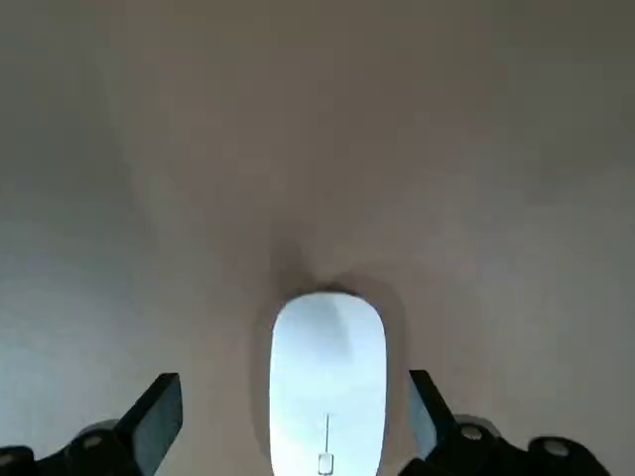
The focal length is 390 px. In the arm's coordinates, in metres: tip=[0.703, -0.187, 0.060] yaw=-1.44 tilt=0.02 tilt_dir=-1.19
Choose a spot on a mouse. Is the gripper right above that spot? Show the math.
Mouse: pixel (327, 371)
Going straight down, the gripper lands at: (300, 344)
Offset right in the picture: about 0.013 m
Offset up in the picture: about -0.014 m
Picture right, in the arm's axes = (cos(yaw), sin(yaw)) = (cos(-1.44), sin(-1.44)) = (0.130, -0.991)
Picture up, in the arm's axes = (-sin(yaw), cos(yaw)) = (0.991, 0.130)
Move = offset right * picture right + offset up * picture up = 0.013 * (0.130, -0.991) + (-0.014) * (0.991, 0.130) = (-0.012, -0.015) m
Goal = tip + move = (0.703, -0.187) + (-0.012, -0.015) = (0.691, -0.202) m
Distance to move = sqrt((-0.012)^2 + (-0.015)^2) = 0.019 m
Lined up (within 0.02 m)? 0.019 < 0.02, so yes
